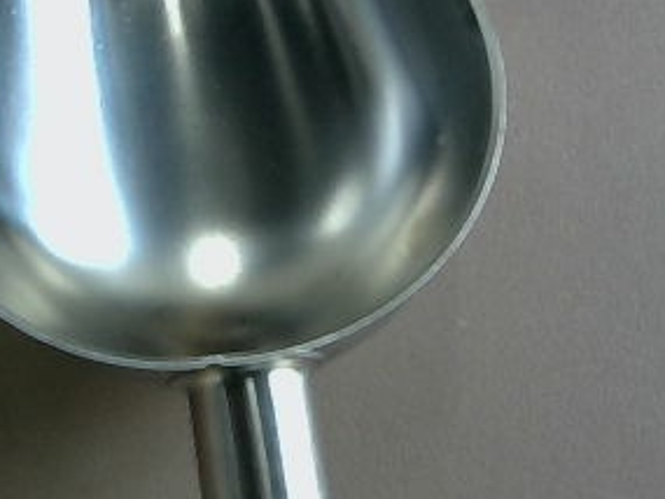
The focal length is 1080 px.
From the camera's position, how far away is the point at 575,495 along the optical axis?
0.208m

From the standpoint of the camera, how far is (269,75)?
19.1cm

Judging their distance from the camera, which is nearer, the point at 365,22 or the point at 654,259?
the point at 365,22

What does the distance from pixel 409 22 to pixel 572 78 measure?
0.046 metres

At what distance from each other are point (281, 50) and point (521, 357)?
2.92 inches

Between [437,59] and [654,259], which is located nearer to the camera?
[437,59]

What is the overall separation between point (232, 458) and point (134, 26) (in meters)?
0.080

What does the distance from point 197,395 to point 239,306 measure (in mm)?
16

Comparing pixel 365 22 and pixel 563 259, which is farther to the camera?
pixel 563 259

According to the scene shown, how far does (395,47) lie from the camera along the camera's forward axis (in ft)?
0.622

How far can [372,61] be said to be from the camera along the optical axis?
7.45 inches

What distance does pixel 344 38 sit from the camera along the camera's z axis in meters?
0.191

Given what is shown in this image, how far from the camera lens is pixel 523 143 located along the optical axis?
0.218 m

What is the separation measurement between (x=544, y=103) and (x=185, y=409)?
0.093 metres

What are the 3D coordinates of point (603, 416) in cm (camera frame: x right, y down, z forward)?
(5.0, 3.1, 21.1)

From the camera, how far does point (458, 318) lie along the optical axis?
21.1 cm

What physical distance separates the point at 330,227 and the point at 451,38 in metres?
0.040

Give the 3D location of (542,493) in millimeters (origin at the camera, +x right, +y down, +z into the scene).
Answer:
(38, 45, 207)

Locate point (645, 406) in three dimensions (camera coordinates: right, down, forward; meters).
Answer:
(0.058, 0.029, 0.211)

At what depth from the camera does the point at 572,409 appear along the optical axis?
21.0 centimetres

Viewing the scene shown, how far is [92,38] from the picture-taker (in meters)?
0.192
